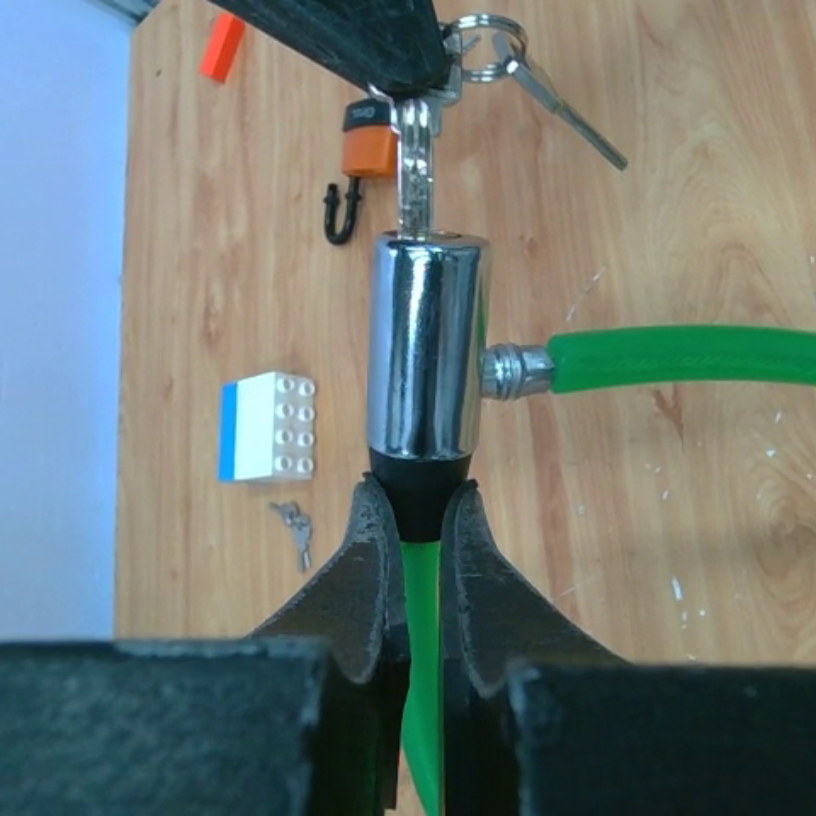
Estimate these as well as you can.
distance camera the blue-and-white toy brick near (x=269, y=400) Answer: Its depth is about 0.448 metres.
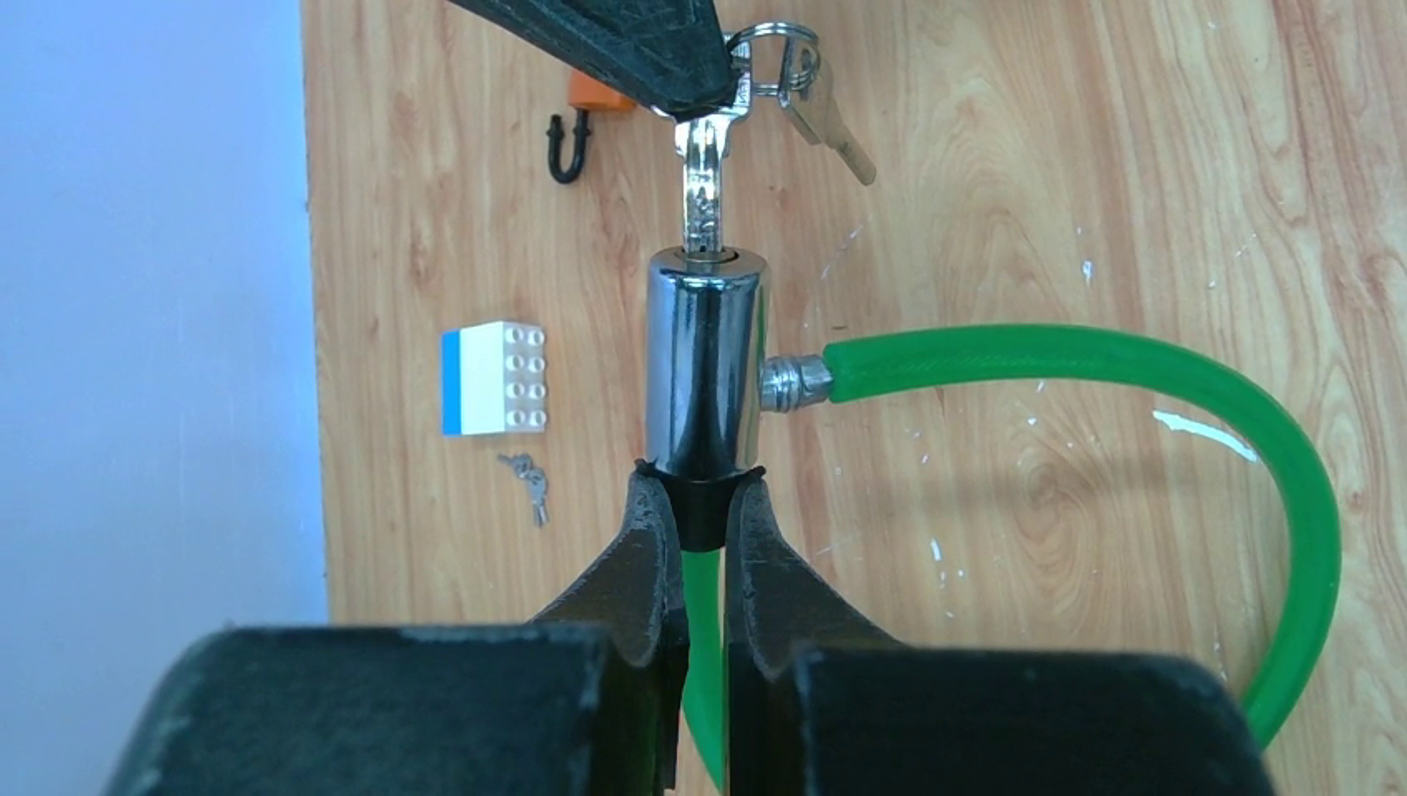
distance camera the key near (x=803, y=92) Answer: Its depth is about 0.134 metres.
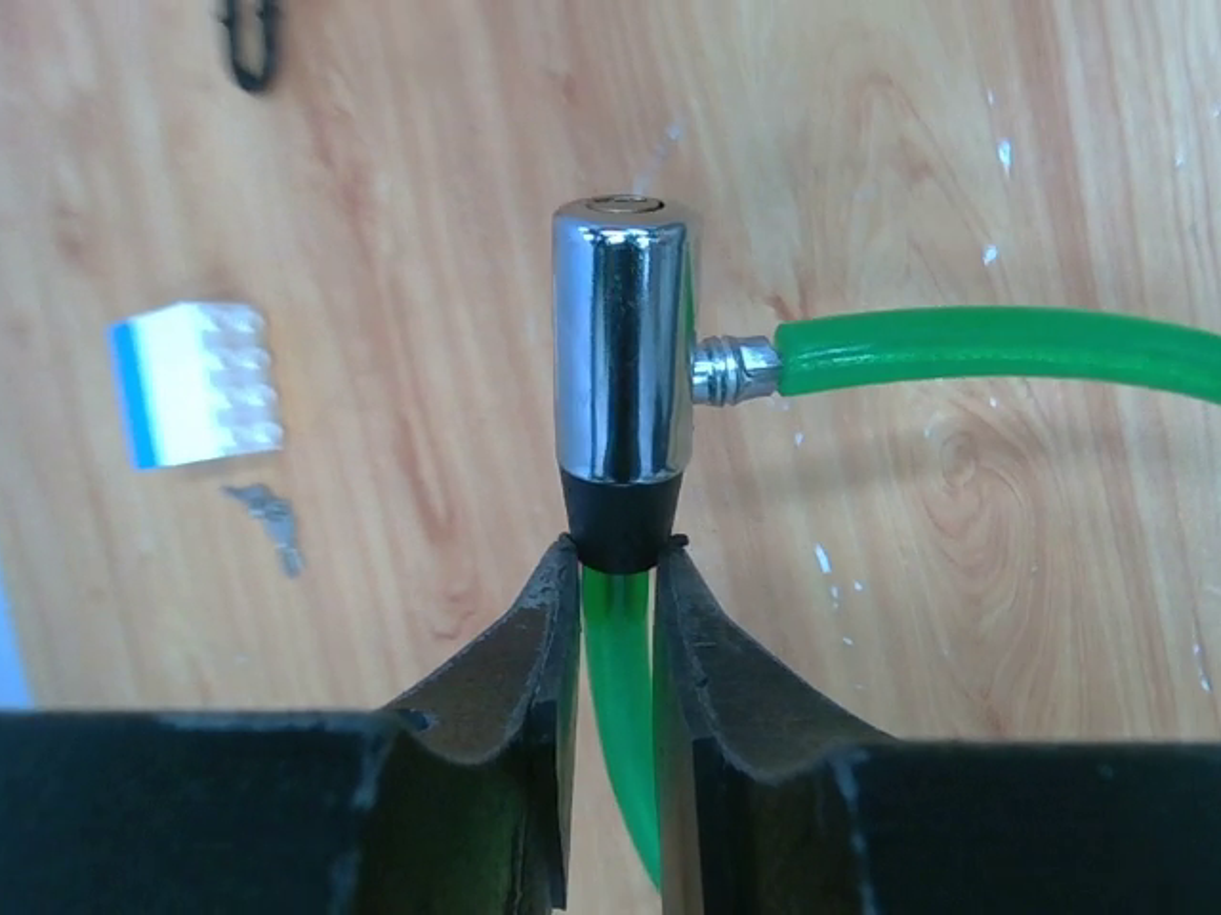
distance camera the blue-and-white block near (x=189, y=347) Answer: Its depth is about 0.335 metres.
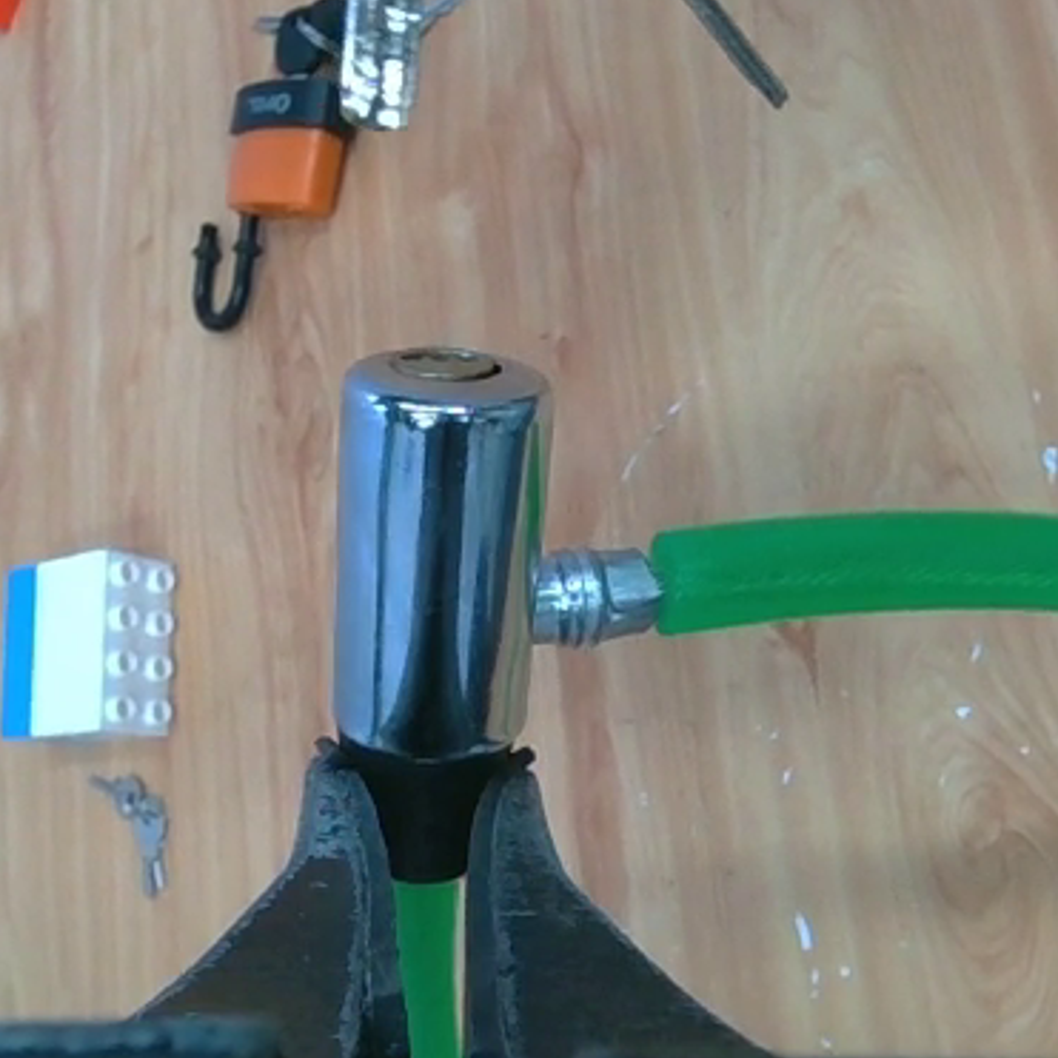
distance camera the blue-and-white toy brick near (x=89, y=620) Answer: Its depth is about 0.432 metres.
